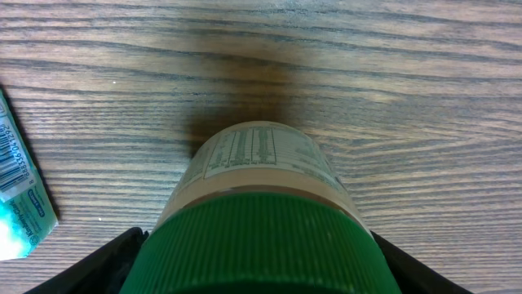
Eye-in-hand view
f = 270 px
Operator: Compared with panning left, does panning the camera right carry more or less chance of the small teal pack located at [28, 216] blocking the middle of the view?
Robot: less
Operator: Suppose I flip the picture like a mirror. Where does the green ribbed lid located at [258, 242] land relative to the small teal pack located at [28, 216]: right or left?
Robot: left
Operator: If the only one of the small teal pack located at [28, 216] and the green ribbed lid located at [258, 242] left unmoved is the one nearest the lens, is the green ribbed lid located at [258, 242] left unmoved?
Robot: yes
